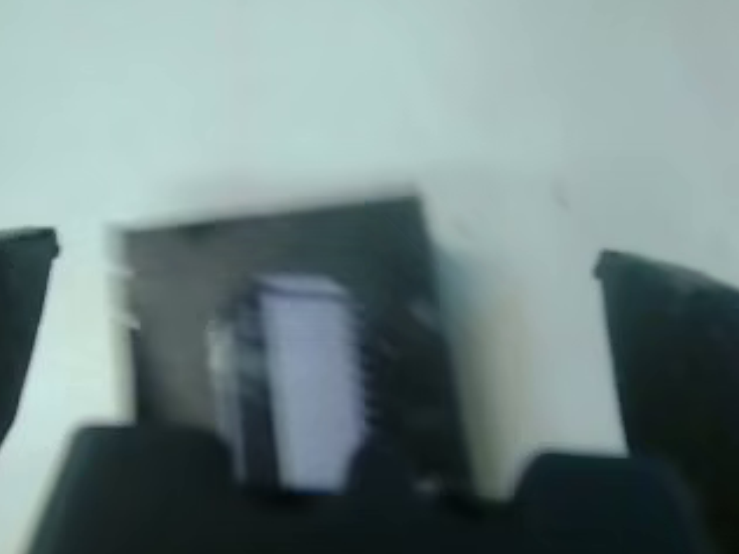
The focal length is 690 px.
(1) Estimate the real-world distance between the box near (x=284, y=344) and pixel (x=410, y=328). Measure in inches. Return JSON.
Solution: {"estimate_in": 0.9}
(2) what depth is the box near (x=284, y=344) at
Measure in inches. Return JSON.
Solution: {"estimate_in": 4.9}
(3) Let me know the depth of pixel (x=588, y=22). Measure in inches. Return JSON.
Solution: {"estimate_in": 6.4}
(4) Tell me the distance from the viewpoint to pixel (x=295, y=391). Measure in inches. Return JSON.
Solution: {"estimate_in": 4.8}
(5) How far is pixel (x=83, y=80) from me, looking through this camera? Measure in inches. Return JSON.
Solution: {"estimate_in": 6.5}
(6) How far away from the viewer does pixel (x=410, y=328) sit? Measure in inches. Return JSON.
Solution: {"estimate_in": 4.9}
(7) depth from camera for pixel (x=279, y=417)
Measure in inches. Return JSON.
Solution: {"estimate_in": 4.8}
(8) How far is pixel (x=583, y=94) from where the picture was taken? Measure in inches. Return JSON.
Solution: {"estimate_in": 6.2}
